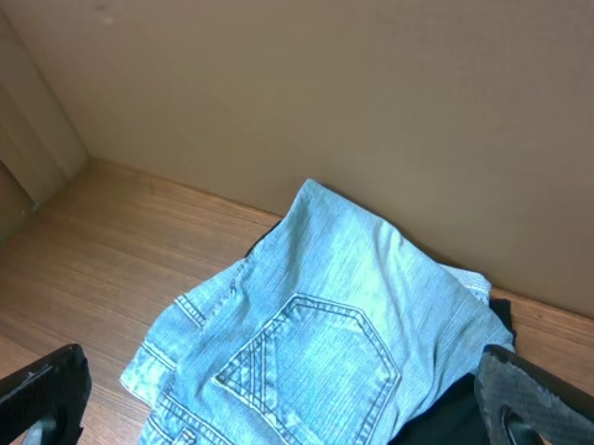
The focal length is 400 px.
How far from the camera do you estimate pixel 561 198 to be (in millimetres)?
319

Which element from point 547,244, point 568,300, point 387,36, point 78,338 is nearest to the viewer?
point 387,36

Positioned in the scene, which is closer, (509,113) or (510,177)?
(509,113)

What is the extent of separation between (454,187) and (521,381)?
0.30 metres

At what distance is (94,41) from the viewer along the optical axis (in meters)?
0.42

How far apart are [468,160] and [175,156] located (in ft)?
1.21

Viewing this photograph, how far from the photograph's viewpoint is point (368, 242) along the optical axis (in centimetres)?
38.6

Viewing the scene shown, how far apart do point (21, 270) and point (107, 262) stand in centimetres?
11.8

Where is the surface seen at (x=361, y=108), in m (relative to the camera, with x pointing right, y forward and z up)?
(0.054, 0.338, 0.096)

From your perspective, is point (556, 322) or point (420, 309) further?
point (556, 322)

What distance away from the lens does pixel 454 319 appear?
346mm

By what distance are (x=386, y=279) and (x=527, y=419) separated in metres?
0.30

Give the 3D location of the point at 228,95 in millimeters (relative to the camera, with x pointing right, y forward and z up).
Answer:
(-69, 397, 126)

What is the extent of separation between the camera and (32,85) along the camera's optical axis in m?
0.52

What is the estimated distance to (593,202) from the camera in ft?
1.01

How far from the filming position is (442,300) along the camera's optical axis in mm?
359

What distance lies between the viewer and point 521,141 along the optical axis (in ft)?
0.97

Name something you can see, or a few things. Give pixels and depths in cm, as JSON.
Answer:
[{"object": "denim shorts", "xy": [311, 328], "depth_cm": 36.5}]
